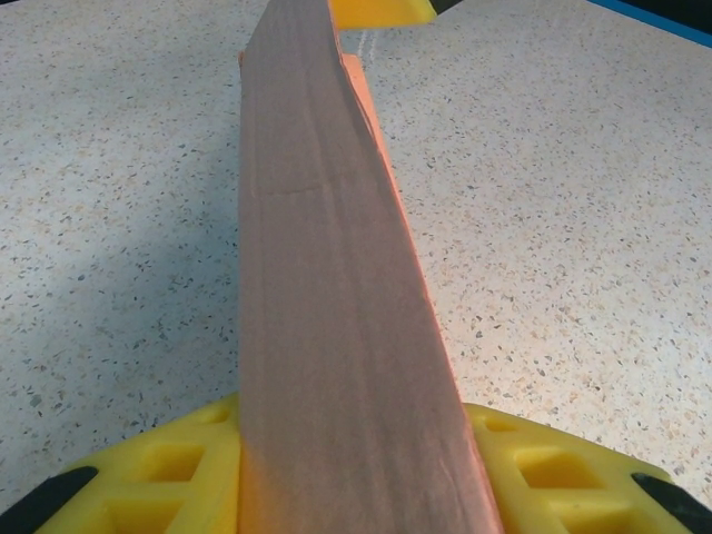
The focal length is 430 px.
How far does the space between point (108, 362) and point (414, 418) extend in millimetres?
178

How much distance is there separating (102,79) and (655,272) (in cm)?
40.0

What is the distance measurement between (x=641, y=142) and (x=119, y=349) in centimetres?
38.8

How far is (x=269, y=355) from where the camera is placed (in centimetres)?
8.0

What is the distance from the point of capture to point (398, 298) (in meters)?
0.072

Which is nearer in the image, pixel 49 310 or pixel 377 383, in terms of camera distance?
pixel 377 383

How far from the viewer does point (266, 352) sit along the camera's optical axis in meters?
0.081

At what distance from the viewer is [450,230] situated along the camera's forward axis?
262 millimetres

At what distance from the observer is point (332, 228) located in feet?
0.283

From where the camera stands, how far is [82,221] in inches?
9.37

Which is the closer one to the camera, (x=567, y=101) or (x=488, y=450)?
(x=488, y=450)

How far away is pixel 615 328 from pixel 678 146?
0.677 ft

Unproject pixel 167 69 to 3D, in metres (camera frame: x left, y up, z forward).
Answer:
(0.147, 0.154, 0.335)

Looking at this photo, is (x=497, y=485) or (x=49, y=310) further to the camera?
(x=49, y=310)

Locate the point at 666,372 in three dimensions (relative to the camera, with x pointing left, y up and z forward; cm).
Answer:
(-15.7, -5.3, 21.7)

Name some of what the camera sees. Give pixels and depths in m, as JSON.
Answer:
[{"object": "box", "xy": [335, 289], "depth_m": 0.079}]

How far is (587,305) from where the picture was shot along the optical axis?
238 millimetres

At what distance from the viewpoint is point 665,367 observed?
0.218 meters
